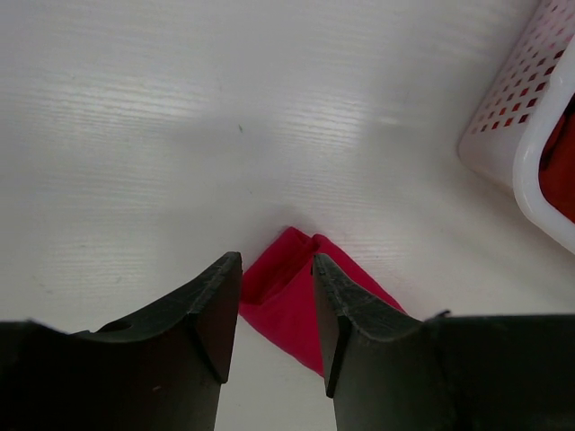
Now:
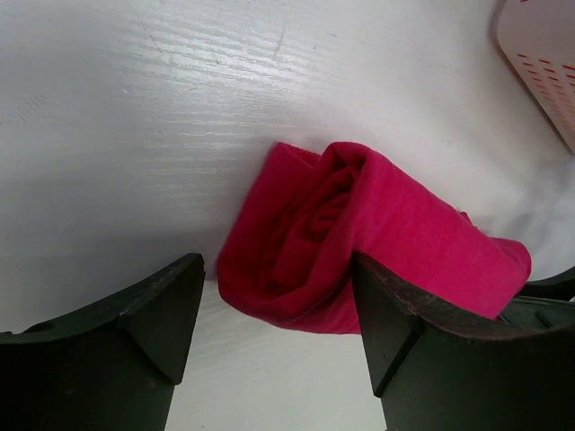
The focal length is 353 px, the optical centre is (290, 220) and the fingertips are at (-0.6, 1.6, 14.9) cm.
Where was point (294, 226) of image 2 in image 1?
[283, 276]
